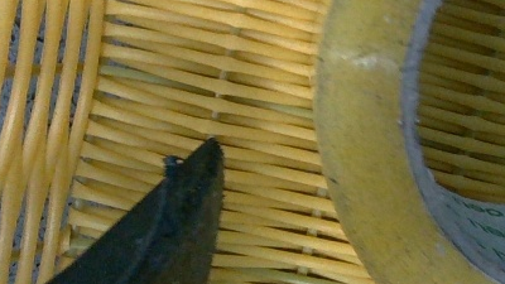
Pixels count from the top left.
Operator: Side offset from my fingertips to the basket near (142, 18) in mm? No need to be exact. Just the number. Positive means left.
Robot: +57
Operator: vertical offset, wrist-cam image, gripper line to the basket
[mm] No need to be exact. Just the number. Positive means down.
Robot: -13
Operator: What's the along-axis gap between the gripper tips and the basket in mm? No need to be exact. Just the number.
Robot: 40
